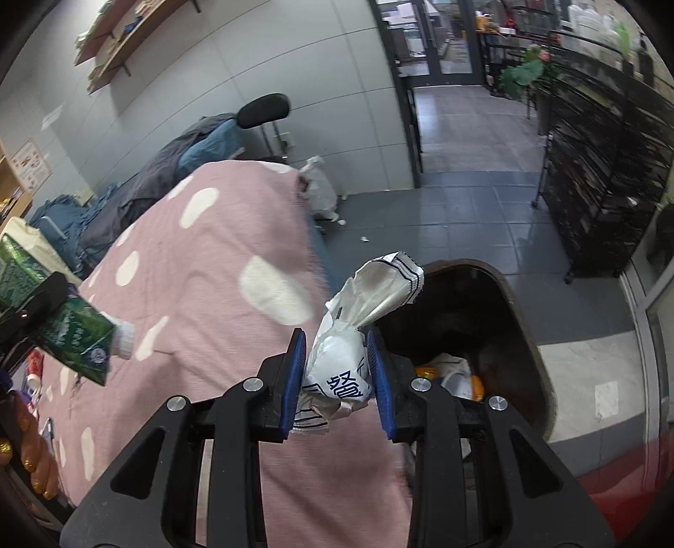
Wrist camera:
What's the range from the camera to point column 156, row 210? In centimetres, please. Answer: about 40.8 centimetres
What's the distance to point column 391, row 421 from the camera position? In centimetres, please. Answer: about 6.5 centimetres
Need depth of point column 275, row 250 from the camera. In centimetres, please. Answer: about 24.6 centimetres
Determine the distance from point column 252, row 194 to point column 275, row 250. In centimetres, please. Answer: about 10.2 centimetres
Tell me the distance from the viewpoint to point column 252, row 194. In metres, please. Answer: about 0.298 metres
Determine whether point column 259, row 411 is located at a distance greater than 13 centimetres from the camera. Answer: no
